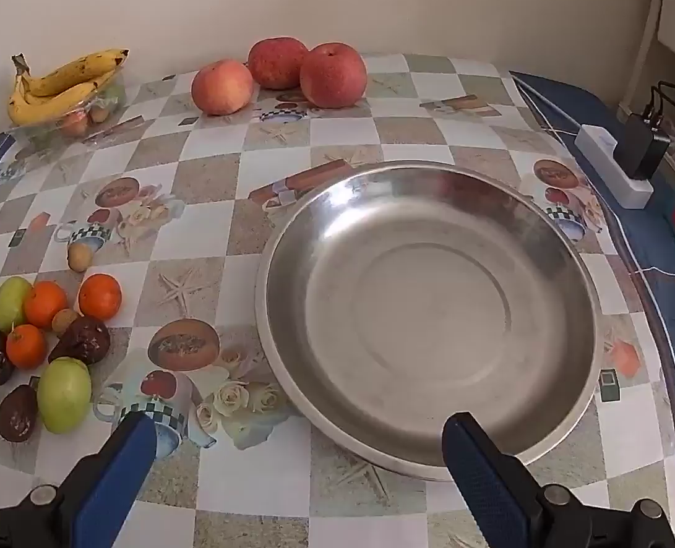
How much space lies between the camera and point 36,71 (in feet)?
1.403

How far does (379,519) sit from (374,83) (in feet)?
1.539

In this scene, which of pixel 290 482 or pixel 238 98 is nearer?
pixel 290 482

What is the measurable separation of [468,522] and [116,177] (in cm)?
43.5

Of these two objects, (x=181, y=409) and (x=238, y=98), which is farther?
(x=238, y=98)

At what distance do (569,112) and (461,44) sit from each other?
0.186 meters

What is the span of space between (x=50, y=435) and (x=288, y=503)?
0.587 feet

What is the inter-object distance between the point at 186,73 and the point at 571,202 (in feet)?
1.762

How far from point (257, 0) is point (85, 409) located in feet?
1.750

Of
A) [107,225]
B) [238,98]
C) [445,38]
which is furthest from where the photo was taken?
[445,38]

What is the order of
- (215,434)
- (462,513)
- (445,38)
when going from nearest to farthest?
(462,513)
(215,434)
(445,38)

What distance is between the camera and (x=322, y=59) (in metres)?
0.366

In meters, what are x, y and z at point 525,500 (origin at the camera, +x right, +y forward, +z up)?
(0.043, 0.064, -0.047)

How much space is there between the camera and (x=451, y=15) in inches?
17.56

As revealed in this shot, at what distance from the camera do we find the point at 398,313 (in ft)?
0.833

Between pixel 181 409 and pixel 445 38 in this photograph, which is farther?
pixel 445 38

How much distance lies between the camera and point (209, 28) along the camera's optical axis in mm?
451

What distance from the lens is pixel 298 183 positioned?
1.067ft

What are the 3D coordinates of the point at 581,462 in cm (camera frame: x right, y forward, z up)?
(16.4, 18.8, -11.6)

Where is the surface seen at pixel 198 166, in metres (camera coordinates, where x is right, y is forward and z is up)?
(-0.133, 0.345, 0.109)

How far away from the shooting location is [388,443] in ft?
0.624

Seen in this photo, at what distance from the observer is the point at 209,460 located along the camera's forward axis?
19.5 centimetres

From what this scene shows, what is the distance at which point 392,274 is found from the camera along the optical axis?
0.894 ft
